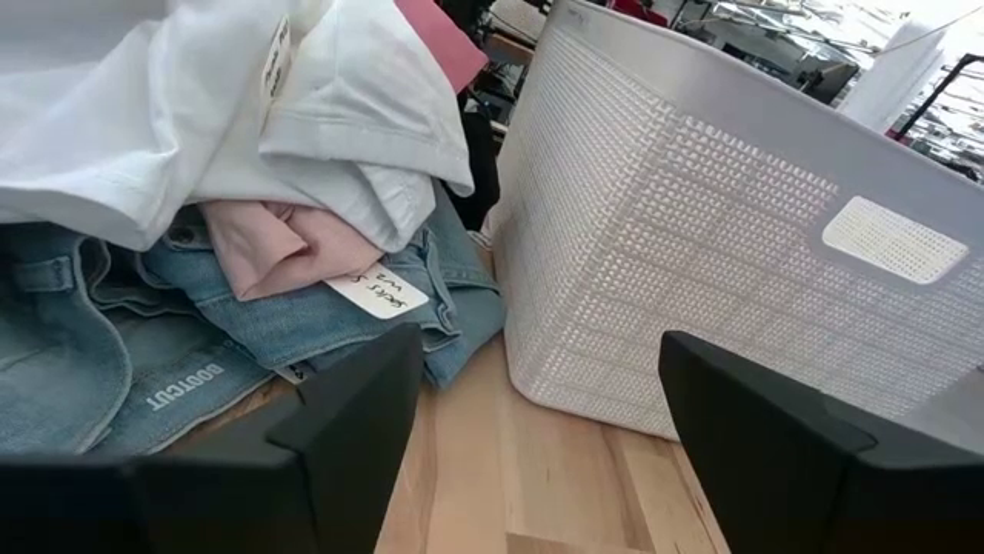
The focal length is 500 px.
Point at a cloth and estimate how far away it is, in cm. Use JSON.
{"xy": [285, 245], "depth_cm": 23.1}
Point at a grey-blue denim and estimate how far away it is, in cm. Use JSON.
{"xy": [295, 328], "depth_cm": 24.7}
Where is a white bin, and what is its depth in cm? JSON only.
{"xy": [704, 202], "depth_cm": 23.7}
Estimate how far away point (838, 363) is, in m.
0.297
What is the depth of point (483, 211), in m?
0.410
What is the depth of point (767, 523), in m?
0.072
